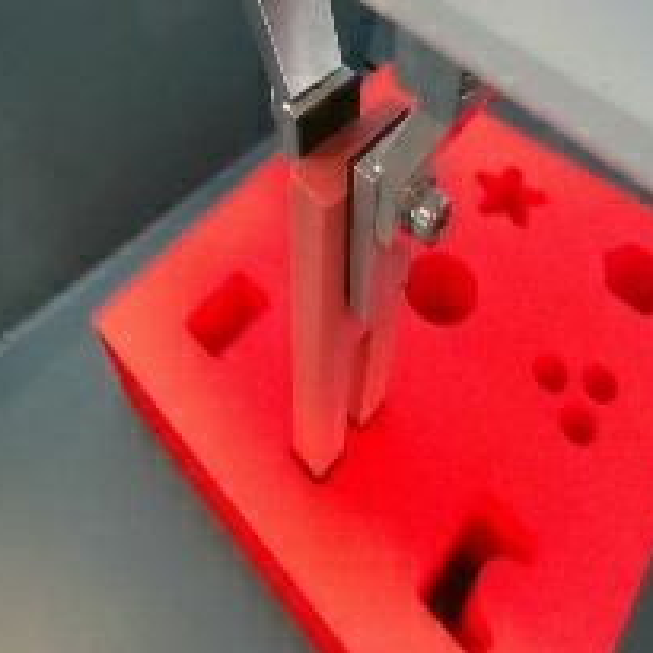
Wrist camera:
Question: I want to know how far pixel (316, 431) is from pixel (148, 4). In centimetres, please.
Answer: 23.9

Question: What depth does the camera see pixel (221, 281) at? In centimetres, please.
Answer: 24.3

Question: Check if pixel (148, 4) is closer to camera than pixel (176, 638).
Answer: no

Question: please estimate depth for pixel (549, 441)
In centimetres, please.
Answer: 19.6

